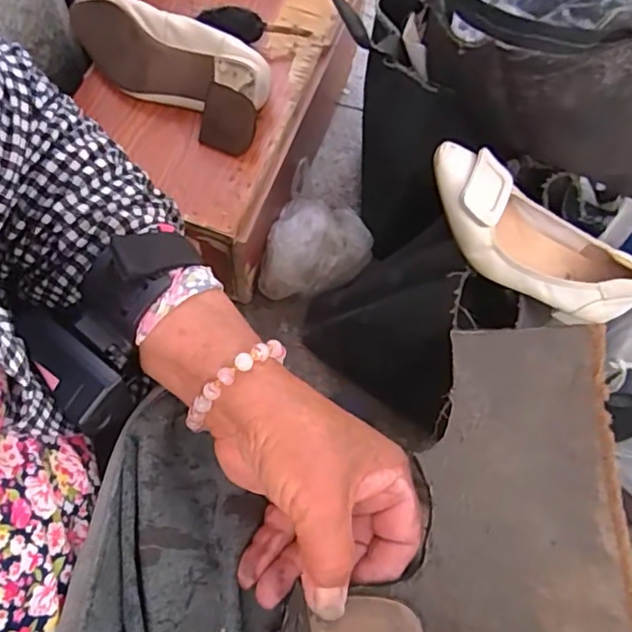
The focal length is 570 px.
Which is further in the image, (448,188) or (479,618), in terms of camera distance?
(448,188)

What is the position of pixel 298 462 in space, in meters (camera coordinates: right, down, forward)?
(-0.008, 0.062, 0.233)

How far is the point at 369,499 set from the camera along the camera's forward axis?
0.265 meters

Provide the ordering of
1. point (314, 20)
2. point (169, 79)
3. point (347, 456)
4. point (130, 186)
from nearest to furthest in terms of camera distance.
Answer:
point (347, 456)
point (130, 186)
point (169, 79)
point (314, 20)

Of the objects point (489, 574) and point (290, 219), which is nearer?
point (489, 574)

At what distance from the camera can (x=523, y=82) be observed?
489 millimetres

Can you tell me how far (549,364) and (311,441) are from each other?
0.117 metres

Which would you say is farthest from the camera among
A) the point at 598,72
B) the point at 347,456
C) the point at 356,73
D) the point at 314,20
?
the point at 356,73

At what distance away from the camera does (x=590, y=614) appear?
25.2cm

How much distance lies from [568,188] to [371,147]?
0.222 m

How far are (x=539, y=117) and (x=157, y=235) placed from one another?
15.34 inches

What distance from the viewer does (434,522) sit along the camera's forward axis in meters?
0.263

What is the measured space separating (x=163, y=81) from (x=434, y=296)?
37.5 cm

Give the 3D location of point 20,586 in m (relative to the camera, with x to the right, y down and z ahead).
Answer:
(-0.119, 0.109, 0.213)

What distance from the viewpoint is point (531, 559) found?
260 mm

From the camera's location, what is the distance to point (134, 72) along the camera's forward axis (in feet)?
2.127

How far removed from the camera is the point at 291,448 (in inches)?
9.27

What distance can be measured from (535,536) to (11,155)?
0.292 metres

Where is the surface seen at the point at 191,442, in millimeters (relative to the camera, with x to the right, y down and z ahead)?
(-66, 67, 293)

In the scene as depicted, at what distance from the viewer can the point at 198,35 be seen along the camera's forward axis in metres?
0.623

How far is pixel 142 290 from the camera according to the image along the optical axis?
0.862ft

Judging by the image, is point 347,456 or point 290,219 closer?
point 347,456

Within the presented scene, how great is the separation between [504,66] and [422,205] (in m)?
0.244
